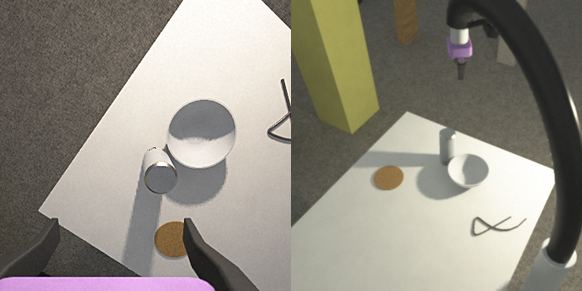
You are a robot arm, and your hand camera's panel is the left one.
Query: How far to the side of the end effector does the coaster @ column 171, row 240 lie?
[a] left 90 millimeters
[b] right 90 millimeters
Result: b
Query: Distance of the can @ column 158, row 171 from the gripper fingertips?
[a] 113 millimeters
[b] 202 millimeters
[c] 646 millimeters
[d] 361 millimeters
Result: b
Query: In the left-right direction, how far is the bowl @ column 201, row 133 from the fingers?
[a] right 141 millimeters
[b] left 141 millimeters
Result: a
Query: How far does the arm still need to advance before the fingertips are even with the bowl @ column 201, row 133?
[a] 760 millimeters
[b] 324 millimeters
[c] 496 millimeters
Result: b
